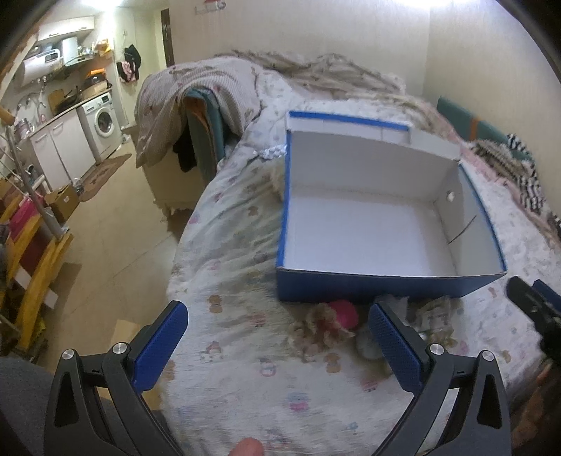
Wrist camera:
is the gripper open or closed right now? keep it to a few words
it's open
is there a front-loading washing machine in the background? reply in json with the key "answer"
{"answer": "yes"}
Check whether the spot seen at (316, 332) lies at a greater depth than the empty blue cardboard box seen at (386, 284). (Y/N)
Y
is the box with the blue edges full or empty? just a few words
it's empty
Depth estimate for the cartoon-print sheet seen at (228, 253), please.
35.0 cm
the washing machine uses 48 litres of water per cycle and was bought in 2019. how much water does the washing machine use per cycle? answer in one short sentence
it uses 48 litres of water per cycle.
